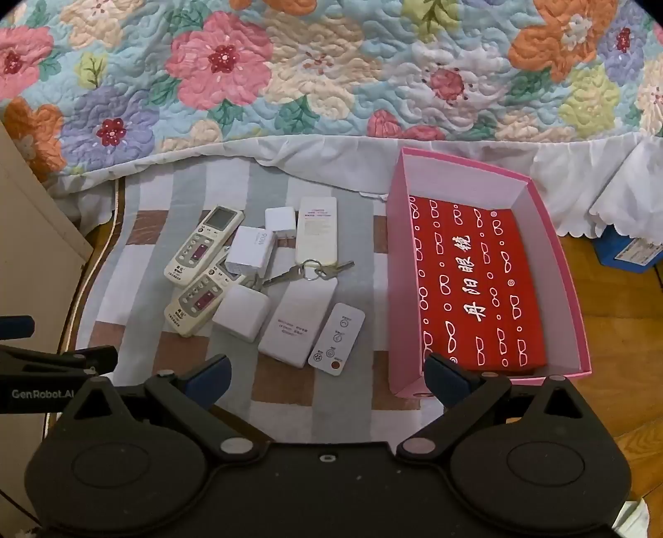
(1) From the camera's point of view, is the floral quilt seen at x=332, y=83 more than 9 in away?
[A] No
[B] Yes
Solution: [B]
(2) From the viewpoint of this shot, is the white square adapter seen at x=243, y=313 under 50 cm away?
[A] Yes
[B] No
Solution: [A]
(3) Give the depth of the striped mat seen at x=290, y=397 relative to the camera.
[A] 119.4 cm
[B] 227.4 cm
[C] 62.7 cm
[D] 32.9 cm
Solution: [D]
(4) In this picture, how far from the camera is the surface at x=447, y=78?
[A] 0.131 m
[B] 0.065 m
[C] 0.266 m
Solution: [C]
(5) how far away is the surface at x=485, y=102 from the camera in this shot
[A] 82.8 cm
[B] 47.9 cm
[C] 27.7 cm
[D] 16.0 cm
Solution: [C]
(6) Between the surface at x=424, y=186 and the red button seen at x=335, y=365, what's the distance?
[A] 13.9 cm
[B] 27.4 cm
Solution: [B]
